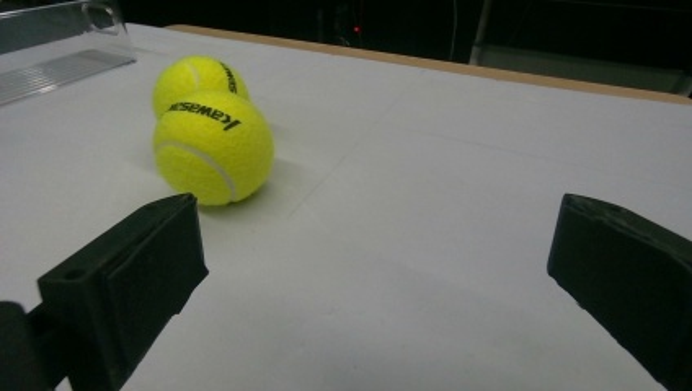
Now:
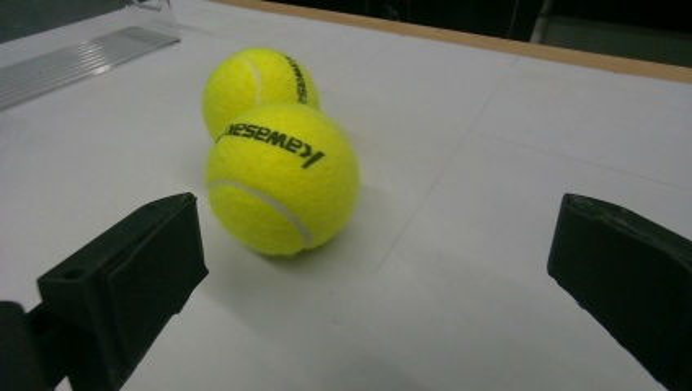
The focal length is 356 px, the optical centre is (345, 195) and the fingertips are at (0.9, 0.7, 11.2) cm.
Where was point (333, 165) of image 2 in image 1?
[248, 130]
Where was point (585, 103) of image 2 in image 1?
[470, 101]
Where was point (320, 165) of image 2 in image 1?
[237, 129]
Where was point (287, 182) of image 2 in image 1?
[212, 140]
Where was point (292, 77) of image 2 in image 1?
[225, 77]
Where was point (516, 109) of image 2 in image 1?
[416, 106]
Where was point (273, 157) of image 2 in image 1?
[201, 122]
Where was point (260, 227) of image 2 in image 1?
[193, 175]
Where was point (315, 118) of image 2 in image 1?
[235, 99]
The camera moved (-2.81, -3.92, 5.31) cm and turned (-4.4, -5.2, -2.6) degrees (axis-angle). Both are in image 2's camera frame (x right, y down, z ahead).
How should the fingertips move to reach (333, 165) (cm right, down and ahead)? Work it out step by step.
Same point in image 1: (248, 130)
Lens distortion: small
Without the rotation = (248, 130) rotated by (4.4, 5.2, 2.6) degrees = (284, 99)
Disparity in y = 99 - 165 = -66 px
Pixels from centre = 99 - 195 = -96 px
Depth = (focal length · move down - pixels from centre · move ahead) / disparity = (356 · (-3.92) - (-96) · 5.31) / (-66) = (-1395.52 - (-509.76)) / (-66) = -885.76 / (-66) = 13.4 cm
Right of the camera = (x - centre x) · depth / focal length = (333 - 345) · 13.4 / 356 = -0.5 cm
Down from the camera = (y - centre y) · depth / focal length = (165 - 195) · 13.4 / 356 = -1.1 cm
From the fingertips = (right, down, depth) - fingertips = (-0.5, -1.1, 13.4) - (0.9, 0.7, 11.2) = (-1.4, -1.8, 2.2) cm
If I closed now, would that point be between the fingertips? no
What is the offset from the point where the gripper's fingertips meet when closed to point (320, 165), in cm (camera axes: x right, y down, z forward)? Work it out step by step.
Same point in image 1: (237, 129)
Lens distortion: small
Without the rotation = (237, 129) rotated by (4.4, 5.2, 2.6) degrees = (274, 98)
Disparity in y = 98 - 165 = -67 px
Pixels from centre = 98 - 195 = -97 px
Depth = (focal length · move down - pixels from centre · move ahead) / disparity = (356 · (-3.92) - (-97) · 5.31) / (-67) = (-1395.52 - (-515.07)) / (-67) = -880.45 / (-67) = 13.1 cm
Right of the camera = (x - centre x) · depth / focal length = (320 - 345) · 13.1 / 356 = -0.9 cm
Down from the camera = (y - centre y) · depth / focal length = (165 - 195) · 13.1 / 356 = -1.1 cm
From the fingertips = (right, down, depth) - fingertips = (-0.9, -1.1, 13.1) - (0.9, 0.7, 11.2) = (-1.8, -1.8, 1.9) cm
If I closed now, would that point be between the fingertips? no
